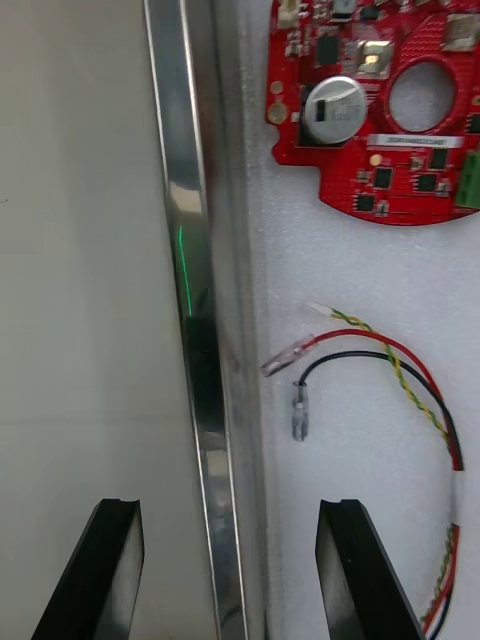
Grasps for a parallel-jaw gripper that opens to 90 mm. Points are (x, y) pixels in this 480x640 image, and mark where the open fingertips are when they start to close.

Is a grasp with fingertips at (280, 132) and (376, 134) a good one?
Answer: Yes

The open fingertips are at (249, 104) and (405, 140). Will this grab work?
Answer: Yes

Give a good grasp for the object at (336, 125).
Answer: [[301, 46], [354, 175]]

